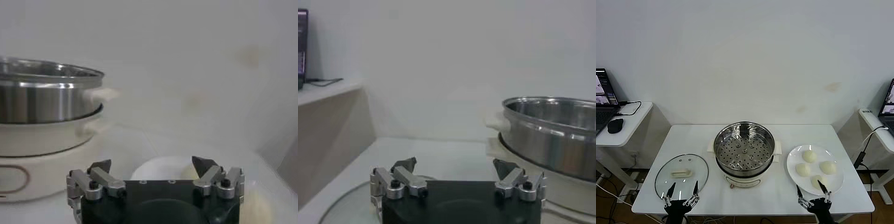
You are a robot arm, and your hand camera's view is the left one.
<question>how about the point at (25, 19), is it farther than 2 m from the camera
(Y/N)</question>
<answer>N.</answer>
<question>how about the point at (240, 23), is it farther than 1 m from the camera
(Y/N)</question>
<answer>N.</answer>
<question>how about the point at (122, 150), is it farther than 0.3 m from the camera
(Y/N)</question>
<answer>Y.</answer>
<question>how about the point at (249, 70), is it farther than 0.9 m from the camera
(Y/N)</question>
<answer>N.</answer>
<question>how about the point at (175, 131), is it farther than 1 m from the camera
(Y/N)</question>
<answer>N.</answer>
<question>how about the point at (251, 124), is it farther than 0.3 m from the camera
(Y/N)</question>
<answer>Y.</answer>
